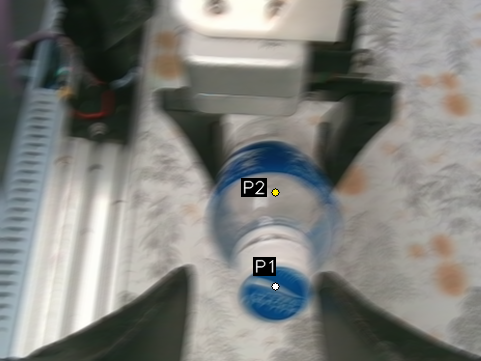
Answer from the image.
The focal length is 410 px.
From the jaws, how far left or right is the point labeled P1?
0.8 centimeters right.
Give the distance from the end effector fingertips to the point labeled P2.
4.4 centimeters.
